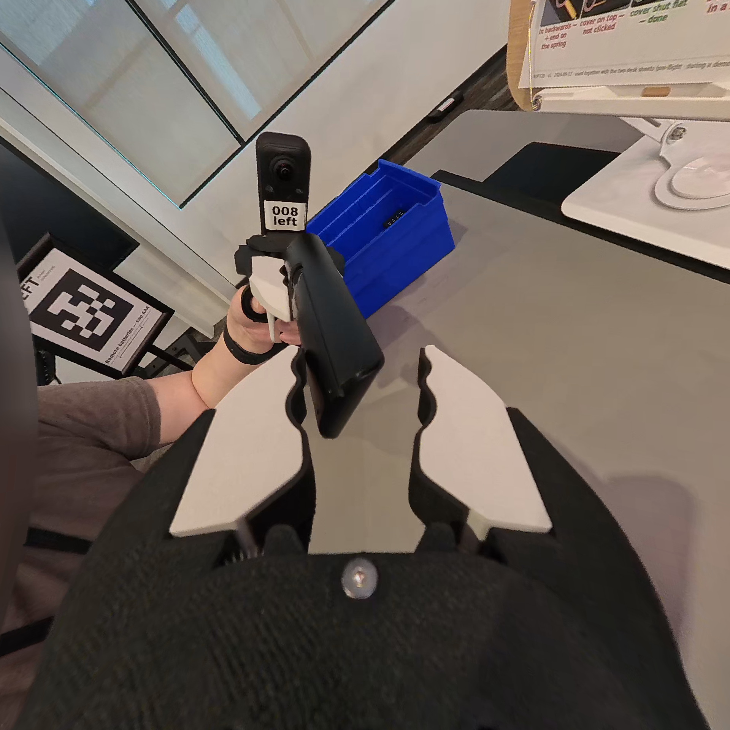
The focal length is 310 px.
Operator: What's the camera's distance to the point at x=68, y=305? Answer in a sentence.
Robot: The z-distance from the camera to the point at x=68, y=305 is 756 millimetres.
Operator: At what distance from the camera does the point at x=629, y=448 appear? Answer in a sentence.
Robot: The z-distance from the camera to the point at x=629, y=448 is 236 millimetres.
Operator: distance camera the point at x=665, y=335
Answer in a sentence.
Robot: Seen from the camera, the point at x=665, y=335 lies at a depth of 261 millimetres.
Operator: Estimate how far from the lens the point at x=699, y=307 is. Answer in a sentence.
Robot: In this image, the depth of the point at x=699, y=307 is roughly 258 millimetres.
Operator: depth from camera for the point at x=81, y=1
Answer in a sentence.
Robot: The picture puts the point at x=81, y=1 at a depth of 1740 millimetres.
Operator: Would you say the point at x=148, y=318 or the point at x=53, y=459 is farther from the camera? Answer in a sentence.
Robot: Of the point at x=148, y=318 and the point at x=53, y=459, the one sitting further away is the point at x=148, y=318.
